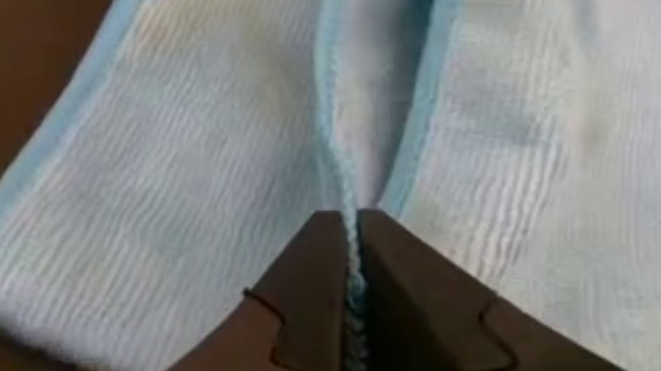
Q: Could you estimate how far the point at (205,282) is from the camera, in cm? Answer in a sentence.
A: The depth of the point at (205,282) is 15cm.
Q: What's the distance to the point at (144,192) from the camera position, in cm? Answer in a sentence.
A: The point at (144,192) sits 15cm from the camera.
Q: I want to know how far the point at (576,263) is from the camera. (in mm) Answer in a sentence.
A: From the viewpoint of this photo, the point at (576,263) is 164mm away.
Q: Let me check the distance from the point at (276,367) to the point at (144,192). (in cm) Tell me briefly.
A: Straight-line distance, the point at (276,367) to the point at (144,192): 10cm.
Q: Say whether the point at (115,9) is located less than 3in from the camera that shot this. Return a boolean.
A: false
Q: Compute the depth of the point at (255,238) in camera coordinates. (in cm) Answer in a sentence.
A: The point at (255,238) lies at roughly 15cm from the camera.
